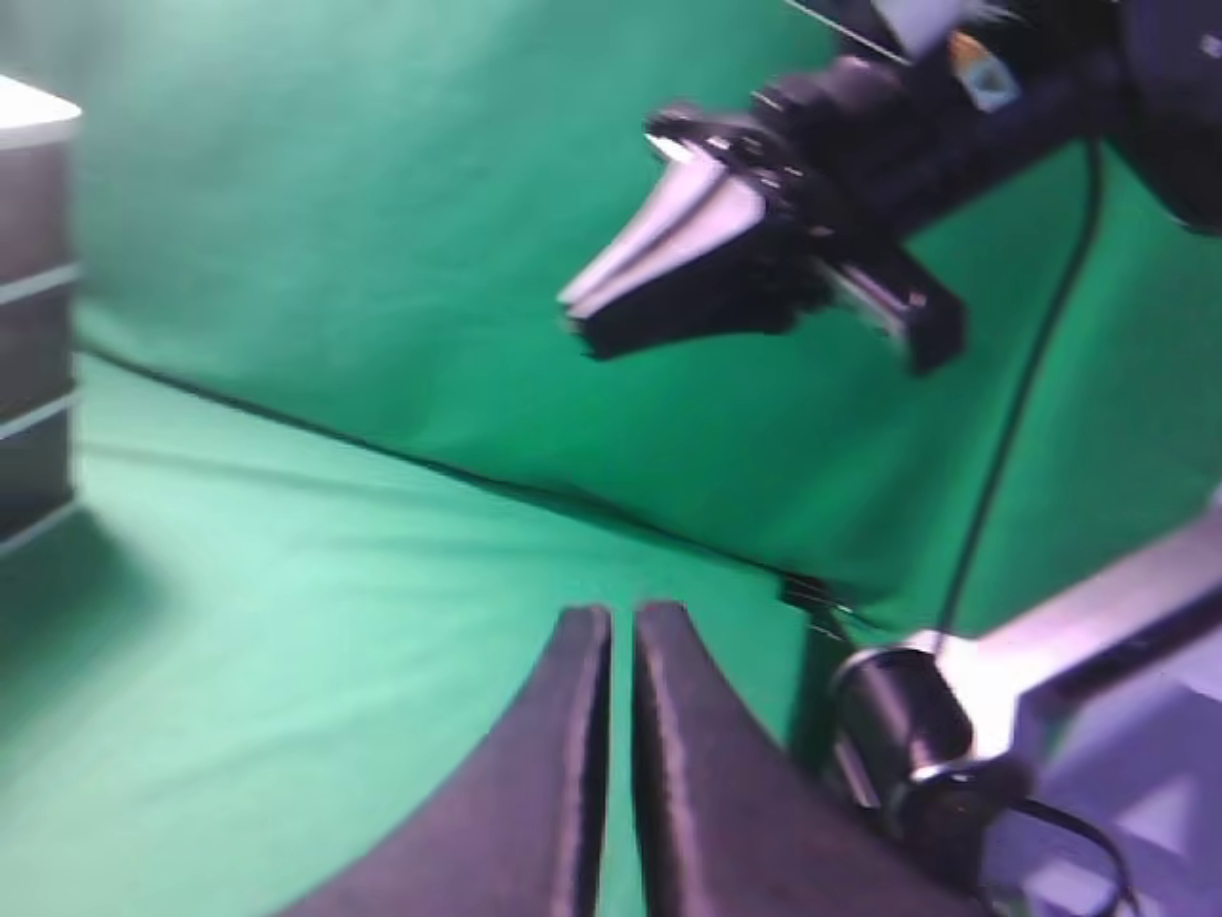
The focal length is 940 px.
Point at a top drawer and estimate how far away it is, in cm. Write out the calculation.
Location: (35, 119)
Opposite edges: (40, 92), (40, 272)
Span in the image = 272 - 92 = 180 px
Real span ~ 10.8 cm
Depth = focal length * real span / span in the image = 940 * 10.8 / 180 = 56.4 cm
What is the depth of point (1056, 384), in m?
0.676
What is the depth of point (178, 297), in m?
0.829
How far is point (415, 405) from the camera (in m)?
0.829
